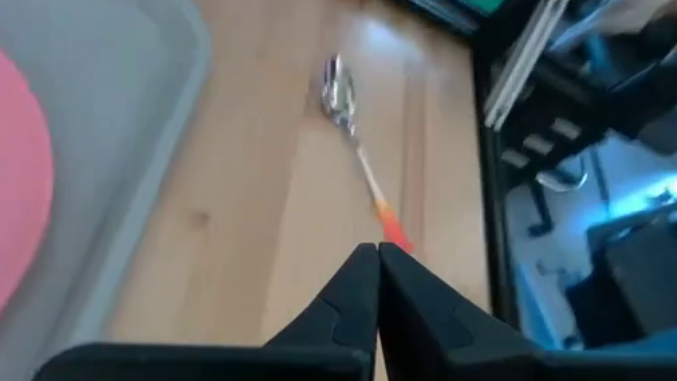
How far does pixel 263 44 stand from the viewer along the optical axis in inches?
14.34

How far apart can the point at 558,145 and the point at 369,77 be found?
343 millimetres

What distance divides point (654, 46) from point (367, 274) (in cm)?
168.0

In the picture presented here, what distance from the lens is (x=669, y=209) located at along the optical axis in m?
0.947

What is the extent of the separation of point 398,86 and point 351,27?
3.04 inches

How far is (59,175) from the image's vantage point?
0.239 meters

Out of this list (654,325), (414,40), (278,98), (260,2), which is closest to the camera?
(278,98)

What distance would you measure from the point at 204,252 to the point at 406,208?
17.2 centimetres

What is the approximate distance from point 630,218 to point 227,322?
40.90 inches

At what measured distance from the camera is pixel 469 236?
38.5 cm

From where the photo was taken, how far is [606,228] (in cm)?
99.8

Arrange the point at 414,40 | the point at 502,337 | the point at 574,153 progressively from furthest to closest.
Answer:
1. the point at 574,153
2. the point at 414,40
3. the point at 502,337

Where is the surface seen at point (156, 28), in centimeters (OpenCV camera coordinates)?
(-13.3, -11.8, 31.3)

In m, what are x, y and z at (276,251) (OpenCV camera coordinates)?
(-0.041, 0.040, 0.286)

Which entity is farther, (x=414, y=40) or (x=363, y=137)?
(x=414, y=40)

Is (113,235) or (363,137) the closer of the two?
(113,235)

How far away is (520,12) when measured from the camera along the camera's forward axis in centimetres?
50.9

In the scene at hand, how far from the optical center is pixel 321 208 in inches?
12.55

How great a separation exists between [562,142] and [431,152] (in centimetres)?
29.6

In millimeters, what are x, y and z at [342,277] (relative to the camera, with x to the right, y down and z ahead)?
(1, 17, 84)

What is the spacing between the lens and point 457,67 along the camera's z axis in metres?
0.504

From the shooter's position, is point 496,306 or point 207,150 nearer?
point 207,150

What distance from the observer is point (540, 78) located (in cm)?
53.1
